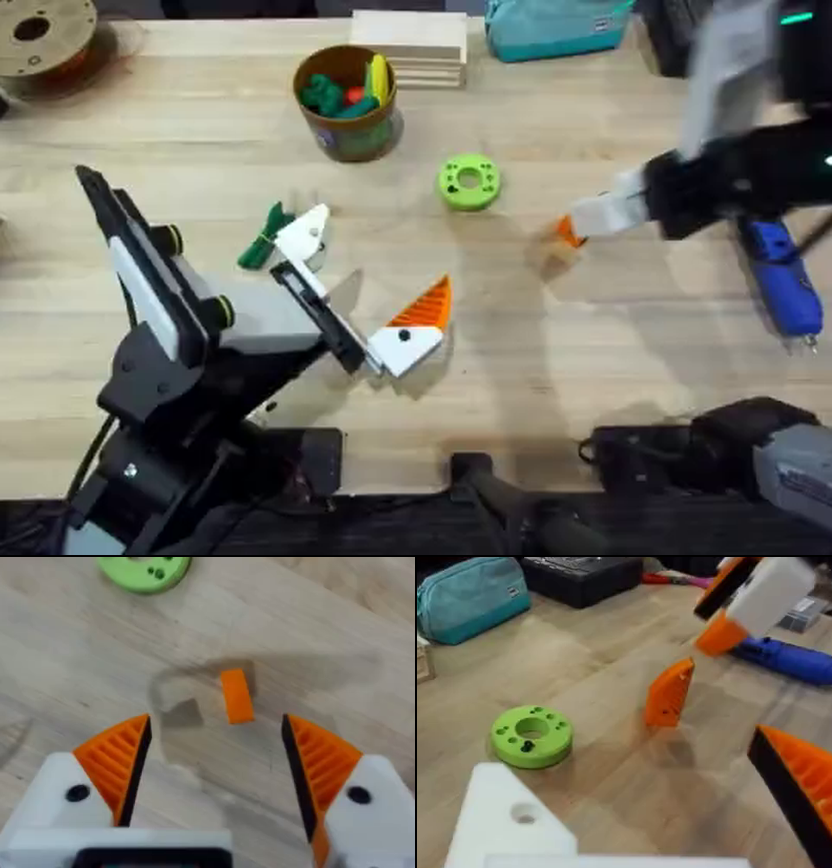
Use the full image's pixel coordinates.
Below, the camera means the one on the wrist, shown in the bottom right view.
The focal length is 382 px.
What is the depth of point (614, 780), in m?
0.394
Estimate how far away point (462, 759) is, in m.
0.401
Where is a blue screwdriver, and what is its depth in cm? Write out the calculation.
Position in the image: (794, 659)
Edge pixels: (785, 675), (793, 644)
Size in pixels = sqrt((793 - 785)**2 + (675 - 644)**2) = 32 px
Real size ~ 4.8 cm
Depth = focal length * real size / size in pixels = 382 * 4.8 / 32 = 57.3 cm
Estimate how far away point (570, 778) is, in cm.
39.2
